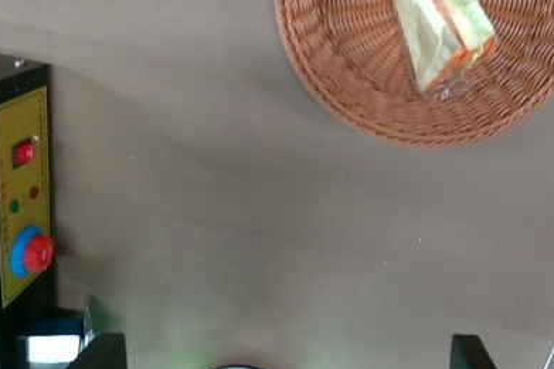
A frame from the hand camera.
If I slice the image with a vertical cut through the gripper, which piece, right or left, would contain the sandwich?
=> right
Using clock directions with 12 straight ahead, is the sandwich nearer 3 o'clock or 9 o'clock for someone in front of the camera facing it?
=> 9 o'clock
